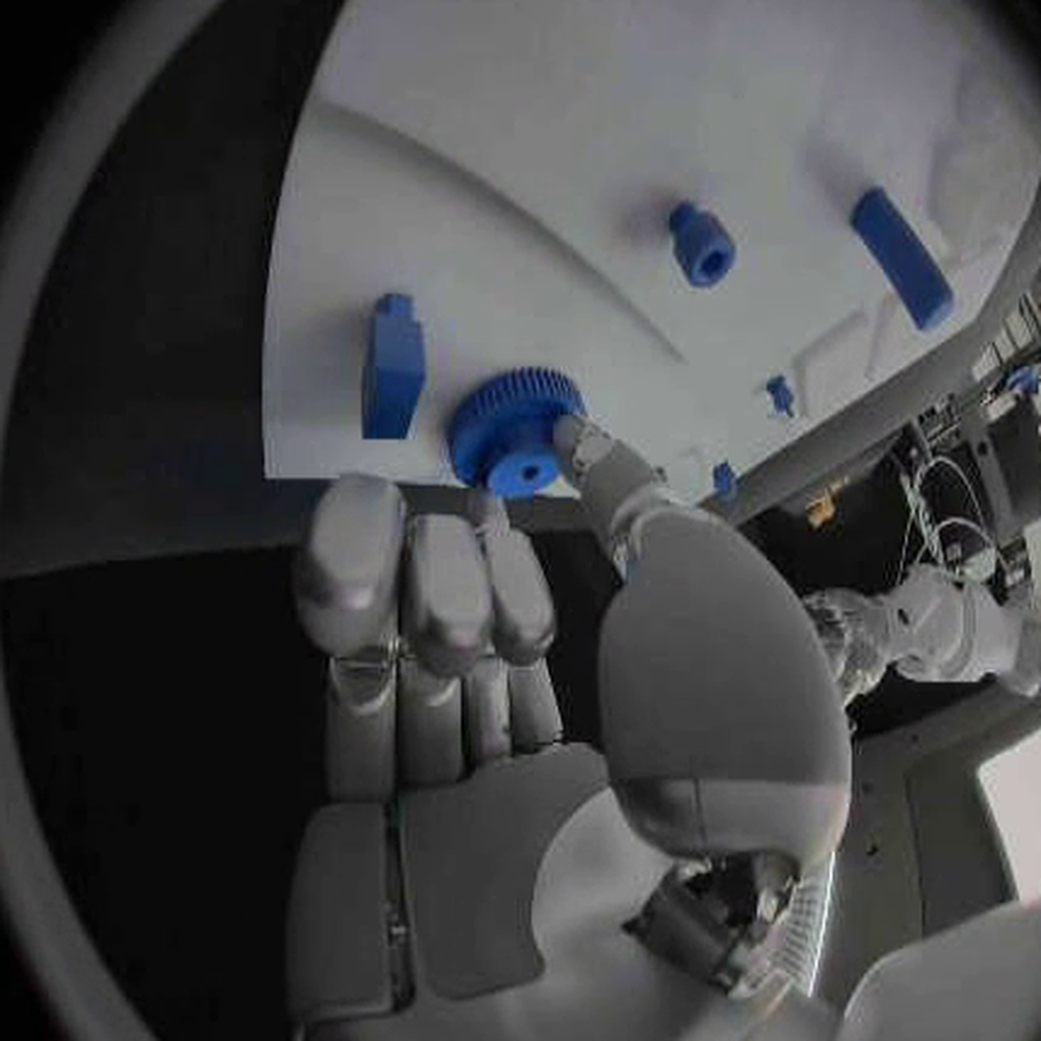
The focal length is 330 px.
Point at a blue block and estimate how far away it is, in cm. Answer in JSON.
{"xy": [391, 372], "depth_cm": 6.2}
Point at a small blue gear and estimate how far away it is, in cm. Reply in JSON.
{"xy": [501, 437], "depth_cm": 12.6}
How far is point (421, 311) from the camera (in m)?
0.077
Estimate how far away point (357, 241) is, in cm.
5.3
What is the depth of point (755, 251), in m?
0.079
